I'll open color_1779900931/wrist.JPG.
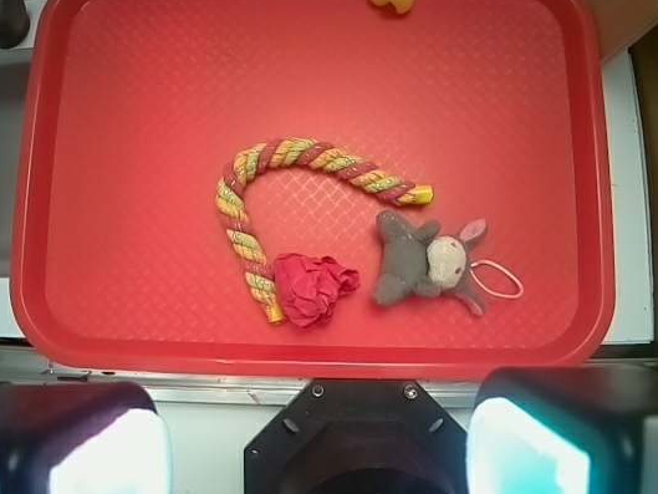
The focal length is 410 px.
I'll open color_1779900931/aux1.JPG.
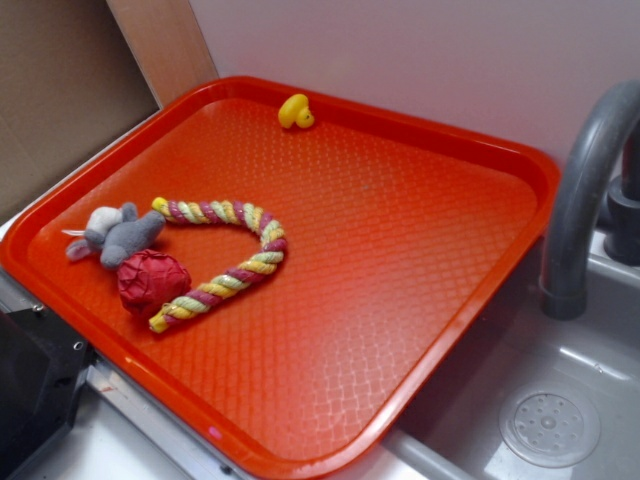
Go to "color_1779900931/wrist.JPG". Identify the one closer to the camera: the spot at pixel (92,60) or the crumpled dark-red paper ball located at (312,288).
crumpled dark-red paper ball located at (312,288)
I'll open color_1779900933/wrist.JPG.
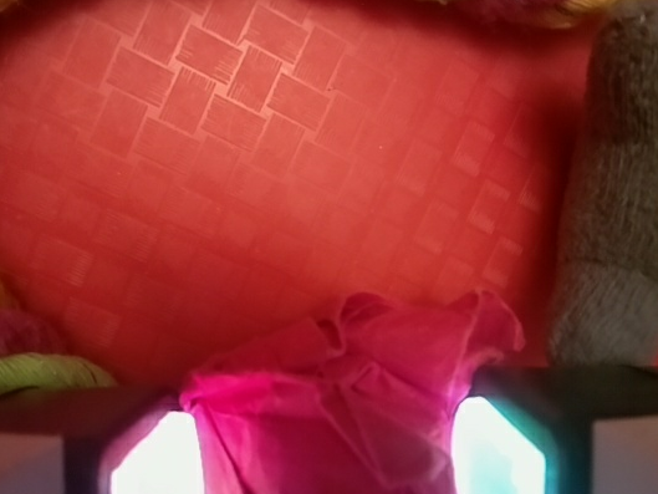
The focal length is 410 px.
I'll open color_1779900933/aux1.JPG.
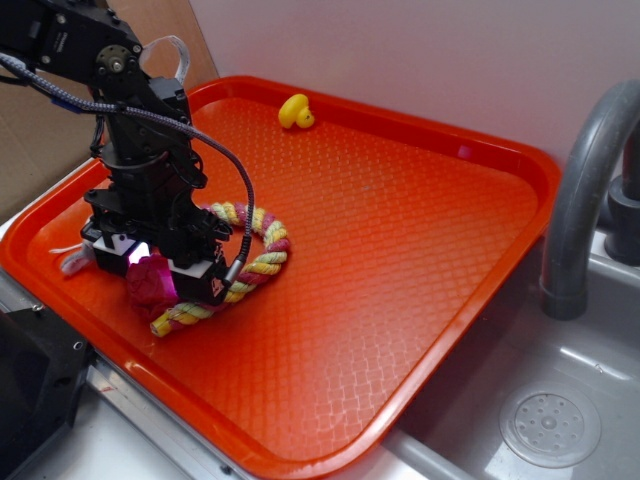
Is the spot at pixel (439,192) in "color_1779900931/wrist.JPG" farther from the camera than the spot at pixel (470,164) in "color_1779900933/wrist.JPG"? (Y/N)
Y
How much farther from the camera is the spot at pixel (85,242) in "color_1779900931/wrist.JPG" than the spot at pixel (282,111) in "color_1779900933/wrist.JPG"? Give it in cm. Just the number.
22.0
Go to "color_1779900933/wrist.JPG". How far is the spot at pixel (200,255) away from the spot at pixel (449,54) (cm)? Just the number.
5.1
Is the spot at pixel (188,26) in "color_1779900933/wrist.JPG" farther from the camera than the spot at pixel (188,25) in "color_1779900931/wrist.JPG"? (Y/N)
N
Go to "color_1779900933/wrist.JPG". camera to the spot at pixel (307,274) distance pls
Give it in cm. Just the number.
6.5
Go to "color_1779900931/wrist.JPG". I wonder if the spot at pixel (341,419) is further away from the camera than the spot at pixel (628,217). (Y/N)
N
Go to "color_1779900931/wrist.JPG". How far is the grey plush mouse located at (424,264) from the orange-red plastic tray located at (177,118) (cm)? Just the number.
20.1
